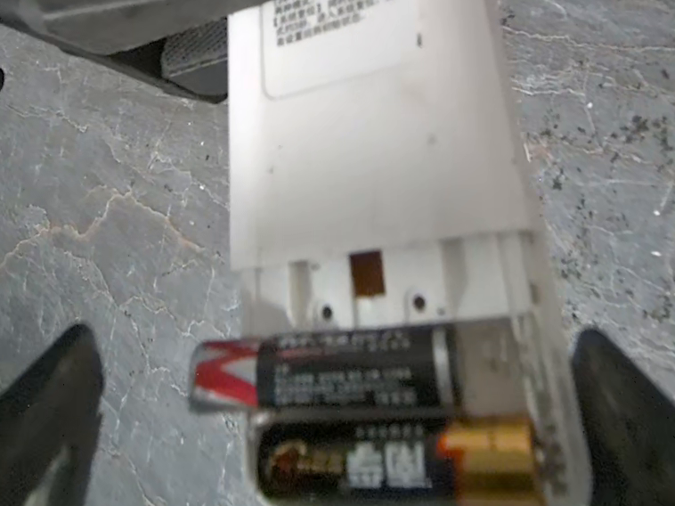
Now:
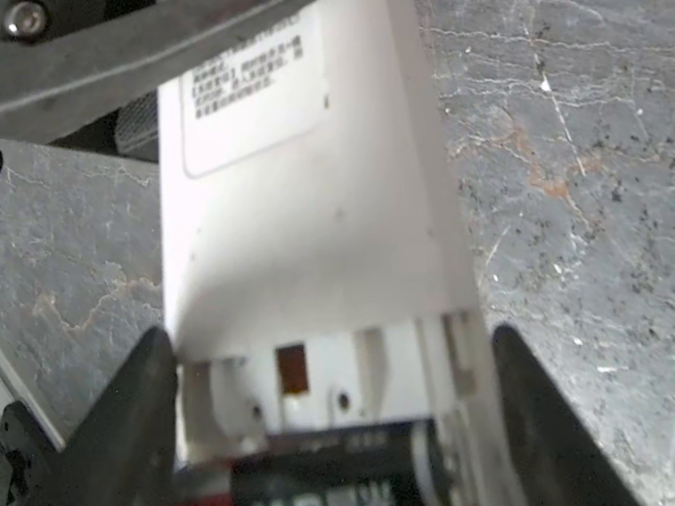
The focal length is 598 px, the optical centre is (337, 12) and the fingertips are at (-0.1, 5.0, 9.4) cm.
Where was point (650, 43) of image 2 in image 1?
[607, 41]
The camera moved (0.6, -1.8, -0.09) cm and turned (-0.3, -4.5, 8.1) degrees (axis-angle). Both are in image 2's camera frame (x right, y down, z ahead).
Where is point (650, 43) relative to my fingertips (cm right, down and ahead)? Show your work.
Same point in image 1: (607, 41)
Lens distortion: small
Without the rotation = (607, 41) rotated by (0.3, 4.5, -8.1) degrees = (667, -4)
Shift in y = -4 - 43 = -47 px
Pixels from centre = -4 - 12 = -16 px
Depth = (focal length * move down - pixels from centre * move ahead) / shift = (598 * (-1.8) - (-16) * (-0.09)) / (-47) = (-1076.4 - 1.44) / (-47) = -1077.84 / (-47) = 22.9 cm
Right of the camera = (x - centre x) * depth / focal length = (650 - 337) * 22.9 / 598 = 12.0 cm
Down from the camera = (y - centre y) * depth / focal length = (43 - 12) * 22.9 / 598 = 1.2 cm
Offset = (right, down, depth) - fingertips = (12.0, 1.2, 22.9) - (-0.1, 5.0, 9.4) = (12.1, -3.8, 13.5) cm
Between the fingers? no
